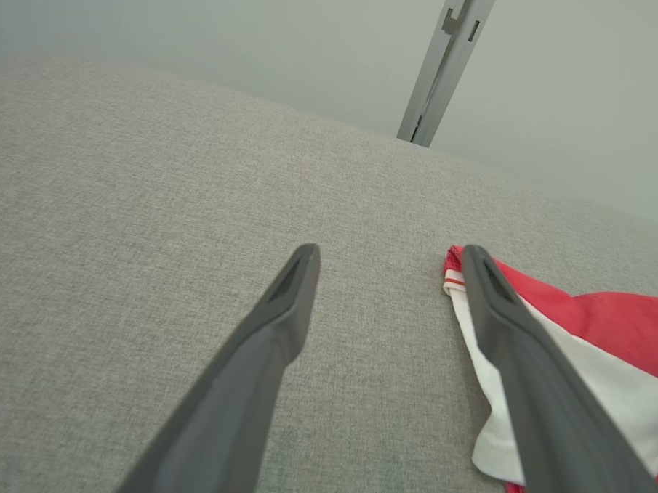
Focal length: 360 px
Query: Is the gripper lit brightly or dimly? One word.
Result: Dimly
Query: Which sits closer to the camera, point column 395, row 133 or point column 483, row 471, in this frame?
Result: point column 483, row 471
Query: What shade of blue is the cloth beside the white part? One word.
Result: Red
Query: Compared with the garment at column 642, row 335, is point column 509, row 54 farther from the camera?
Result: Yes
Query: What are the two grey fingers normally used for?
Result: They are used for gripping and picking up objects.
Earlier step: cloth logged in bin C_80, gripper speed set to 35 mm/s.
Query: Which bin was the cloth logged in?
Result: The cloth was logged in bin C_80.
